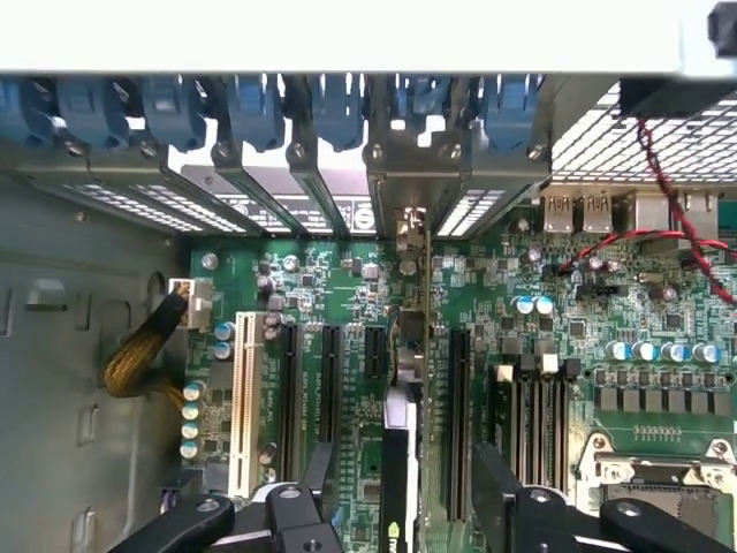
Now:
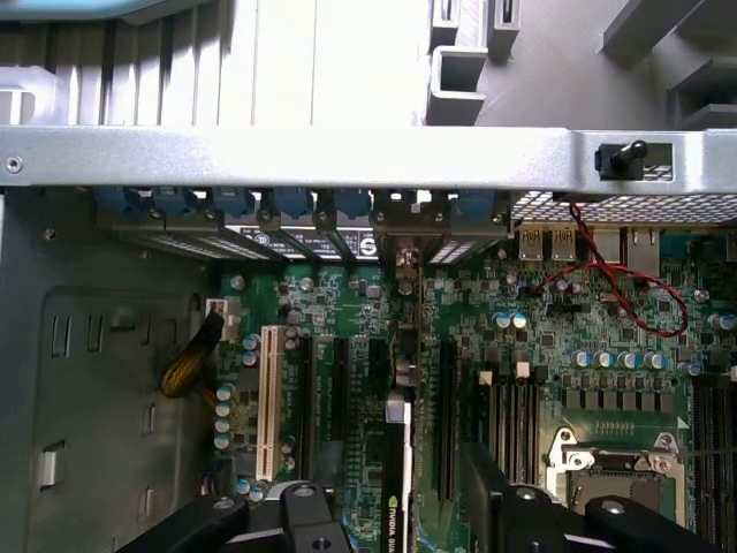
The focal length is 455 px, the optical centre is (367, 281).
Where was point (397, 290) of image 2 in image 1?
[399, 270]
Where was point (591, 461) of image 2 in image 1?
[630, 473]
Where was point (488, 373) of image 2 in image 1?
[508, 368]
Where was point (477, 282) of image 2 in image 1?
[493, 260]
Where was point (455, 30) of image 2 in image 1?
out of view
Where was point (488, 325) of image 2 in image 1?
[507, 311]
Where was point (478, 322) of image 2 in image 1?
[494, 307]
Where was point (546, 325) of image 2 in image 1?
[575, 311]
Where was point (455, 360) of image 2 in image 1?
[468, 352]
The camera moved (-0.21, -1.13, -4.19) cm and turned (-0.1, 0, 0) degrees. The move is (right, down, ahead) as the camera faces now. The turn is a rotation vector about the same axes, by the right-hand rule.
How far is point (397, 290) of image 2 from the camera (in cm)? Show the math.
Match in image 1: (399, 270)
Lens distortion: small
With the camera's turn undone = (399, 270) rotated by (0.1, 0, 0) degrees = (399, 269)
Parallax in y = 269 - 290 = -21 px
Pixels from centre = 269 - 281 = -12 px
Depth = (focal length × move down - pixels from centre × move ahead) / parallax = (455 × (-1.13) - (-12) × (-4.19)) / (-21) = (-514.15 - 50.28) / (-21) = -564.43 / (-21) = 26.9 cm
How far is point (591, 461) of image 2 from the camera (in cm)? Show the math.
Match in image 1: (630, 473)
Lens distortion: small
With the camera's turn undone = (630, 473) rotated by (0.1, 0, 0) degrees = (630, 472)
Parallax in x = 630 - 591 = 39 px
Pixels from centre = 630 - 367 = 263 px
Depth = (focal length × move right - pixels from centre × move ahead) / parallax = (455 × (-0.21) - 263 × (-4.19)) / 39 = (-95.55 - (-1101.97)) / 39 = 1006.42 / 39 = 25.8 cm
